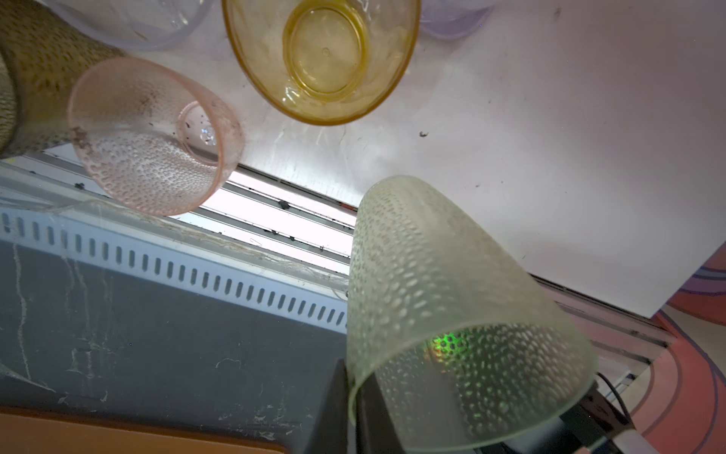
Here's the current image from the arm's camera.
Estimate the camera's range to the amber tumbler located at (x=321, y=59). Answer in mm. approx. 188 mm
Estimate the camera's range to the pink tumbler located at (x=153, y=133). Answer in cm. approx. 17.7 cm
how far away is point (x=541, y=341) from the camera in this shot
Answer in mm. approx. 143 mm
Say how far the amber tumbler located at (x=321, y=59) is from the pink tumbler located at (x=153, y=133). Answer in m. approx. 0.129 m
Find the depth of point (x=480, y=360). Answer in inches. approx. 5.5 in
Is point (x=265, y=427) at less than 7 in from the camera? no
